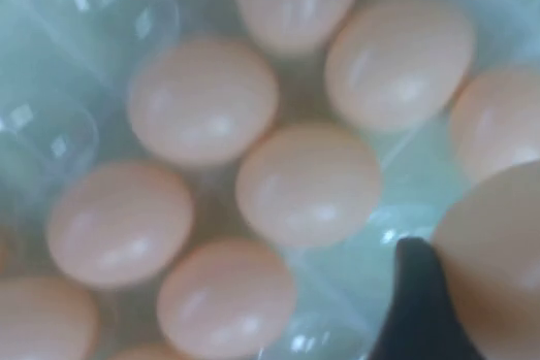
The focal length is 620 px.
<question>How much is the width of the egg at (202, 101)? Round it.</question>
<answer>About 5 cm.</answer>
